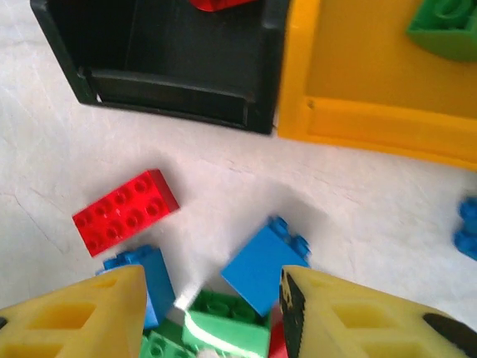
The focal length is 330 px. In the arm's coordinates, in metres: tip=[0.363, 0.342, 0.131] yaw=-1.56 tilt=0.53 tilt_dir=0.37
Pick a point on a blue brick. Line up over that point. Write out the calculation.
Blue brick: pixel (253, 272)
Where the gripper would land: (250, 220)
Gap right in the image ≈ 0.005 m
Gap up in the image ≈ -0.023 m
Image right, in the arm's axes = (cos(yaw), sin(yaw)) = (cos(-1.56), sin(-1.56)) = (0.011, -1.000)
Image up, in the arm's axes = (-sin(yaw), cos(yaw)) = (1.000, 0.011)
Move = gap right × image right + gap up × image up = 0.005 × (0.011, -1.000) + (-0.023) × (1.000, 0.011) = (-0.023, -0.005) m
Target = tip + move = (0.363, 0.342) + (-0.023, -0.005) = (0.340, 0.337) m
Distance to move = √((-0.023)² + (-0.005)²) = 0.024 m
Lined up to begin with (within 0.02 m)? 0.024 ≥ 0.02, so no
